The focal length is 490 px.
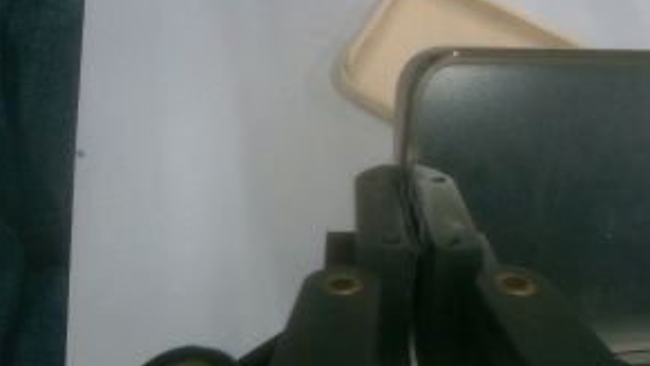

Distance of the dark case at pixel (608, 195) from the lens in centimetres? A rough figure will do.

15cm

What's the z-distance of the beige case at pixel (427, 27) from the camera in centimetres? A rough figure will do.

23cm

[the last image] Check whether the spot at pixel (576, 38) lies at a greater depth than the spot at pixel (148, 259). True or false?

true

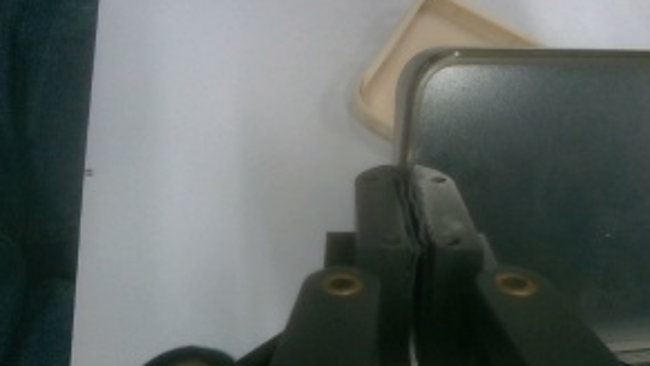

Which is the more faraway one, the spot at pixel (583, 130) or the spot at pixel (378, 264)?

the spot at pixel (583, 130)

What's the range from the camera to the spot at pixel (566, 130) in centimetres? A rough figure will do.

14cm

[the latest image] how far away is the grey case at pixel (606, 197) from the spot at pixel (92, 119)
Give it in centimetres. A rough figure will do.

19cm

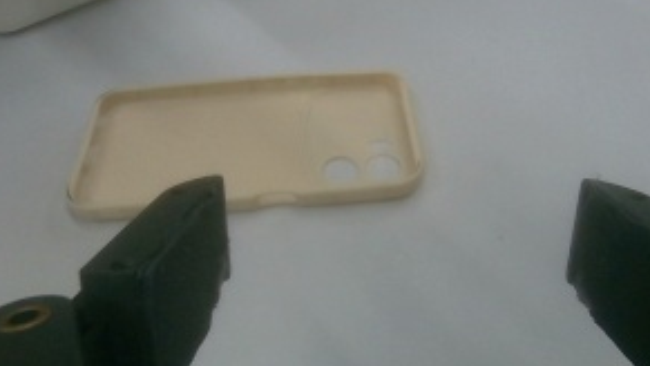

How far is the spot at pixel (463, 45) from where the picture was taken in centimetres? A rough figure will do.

29cm

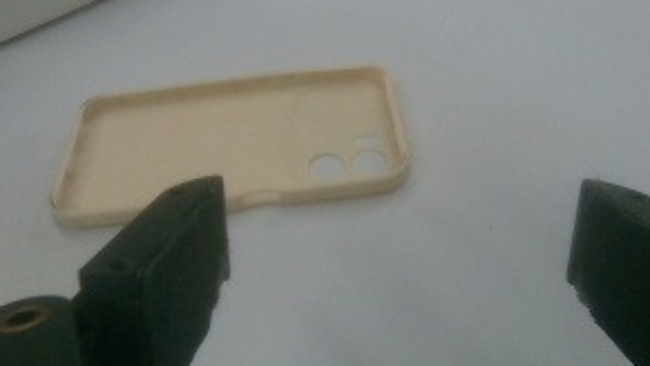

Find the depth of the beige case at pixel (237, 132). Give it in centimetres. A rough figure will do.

25cm

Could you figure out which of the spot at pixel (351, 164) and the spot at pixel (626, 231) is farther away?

the spot at pixel (351, 164)

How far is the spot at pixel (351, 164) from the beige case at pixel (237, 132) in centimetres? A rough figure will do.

6cm

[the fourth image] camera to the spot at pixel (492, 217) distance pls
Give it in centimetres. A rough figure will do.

21cm

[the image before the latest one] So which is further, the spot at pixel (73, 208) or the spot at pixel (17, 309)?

the spot at pixel (73, 208)

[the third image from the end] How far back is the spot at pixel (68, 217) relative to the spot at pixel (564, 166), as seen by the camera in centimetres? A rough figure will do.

13cm

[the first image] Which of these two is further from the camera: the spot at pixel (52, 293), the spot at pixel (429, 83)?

the spot at pixel (52, 293)

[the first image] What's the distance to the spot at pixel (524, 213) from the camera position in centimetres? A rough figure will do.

14cm

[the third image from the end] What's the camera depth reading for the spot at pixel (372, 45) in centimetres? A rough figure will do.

23cm

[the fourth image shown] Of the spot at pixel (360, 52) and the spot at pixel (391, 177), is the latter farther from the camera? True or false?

false

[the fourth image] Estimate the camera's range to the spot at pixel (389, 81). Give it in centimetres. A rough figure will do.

26cm

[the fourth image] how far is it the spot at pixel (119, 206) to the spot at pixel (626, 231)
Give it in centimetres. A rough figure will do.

21cm

